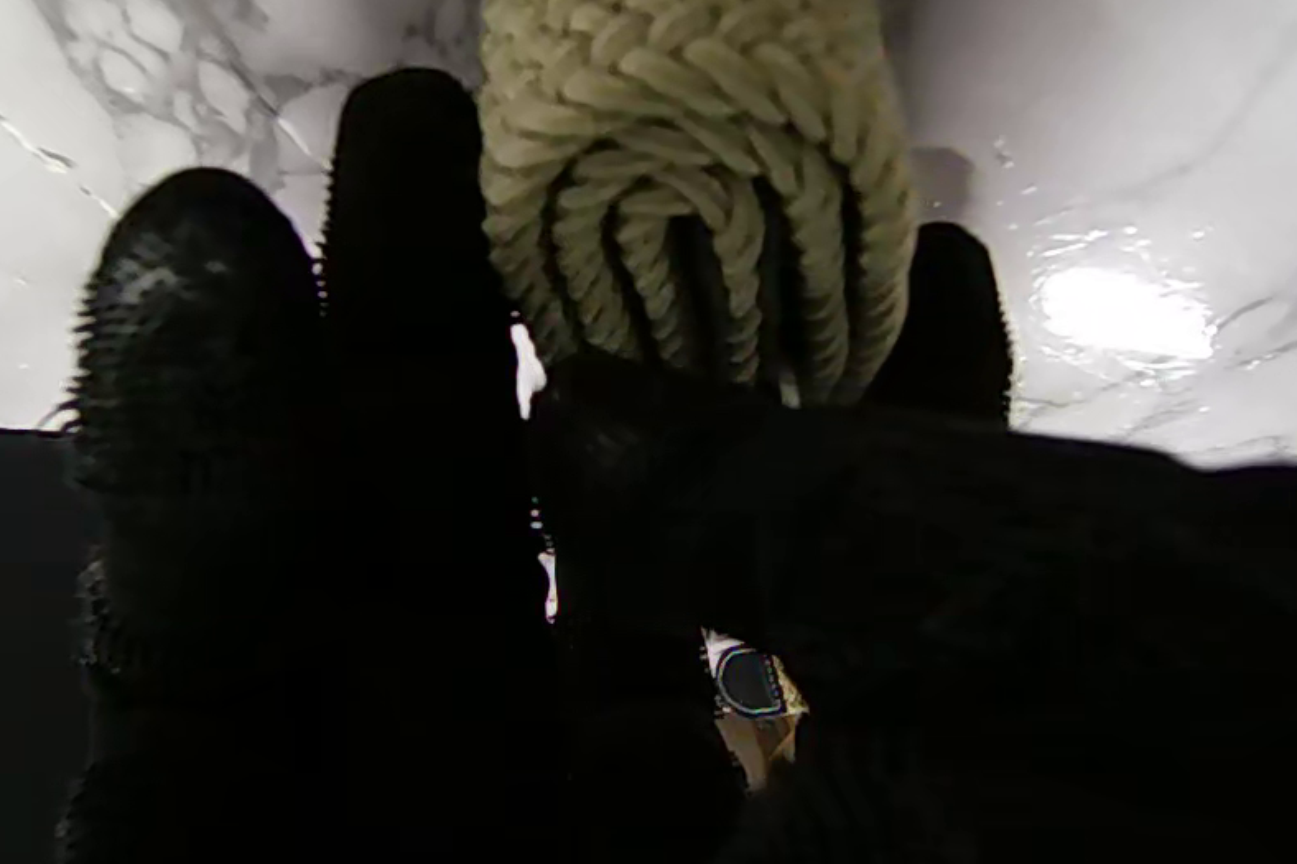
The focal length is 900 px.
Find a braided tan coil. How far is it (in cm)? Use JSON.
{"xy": [688, 96], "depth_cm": 8.0}
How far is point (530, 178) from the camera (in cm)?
8.7
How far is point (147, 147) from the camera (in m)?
0.113
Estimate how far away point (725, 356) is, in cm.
10.6
